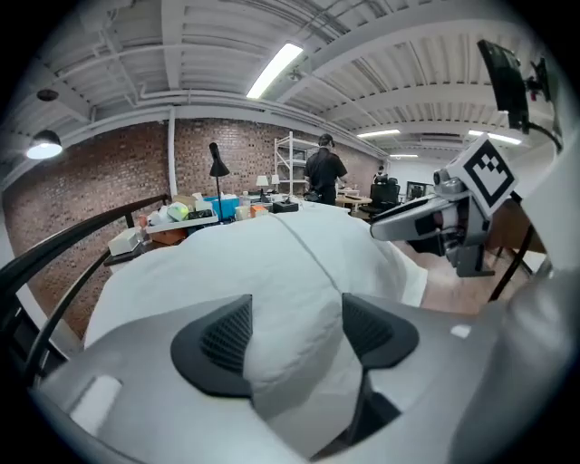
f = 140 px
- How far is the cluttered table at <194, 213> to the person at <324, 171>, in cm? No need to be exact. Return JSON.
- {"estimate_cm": 138}
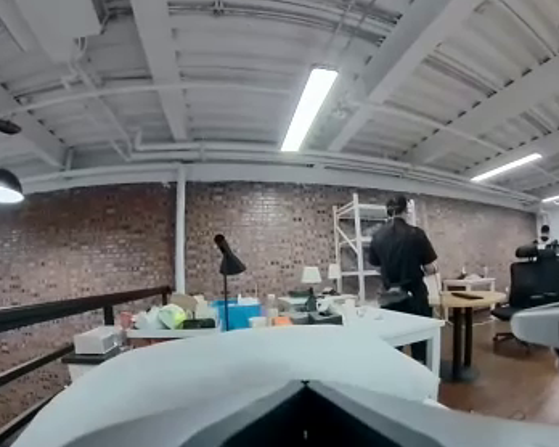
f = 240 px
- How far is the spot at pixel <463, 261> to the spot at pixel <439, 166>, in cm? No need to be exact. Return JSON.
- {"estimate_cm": 189}
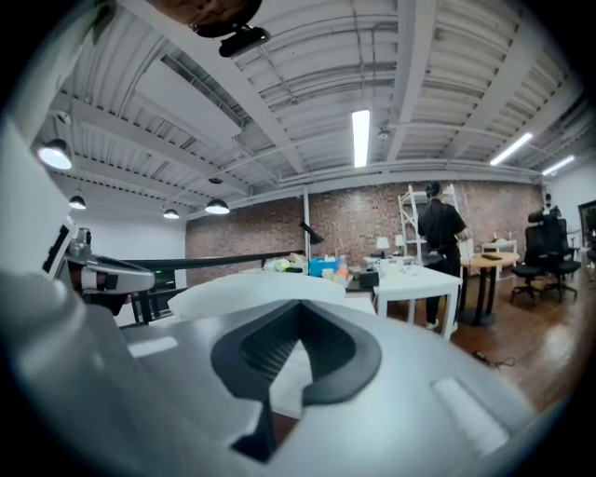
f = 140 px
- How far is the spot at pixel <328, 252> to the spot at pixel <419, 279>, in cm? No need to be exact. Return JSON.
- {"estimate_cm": 235}
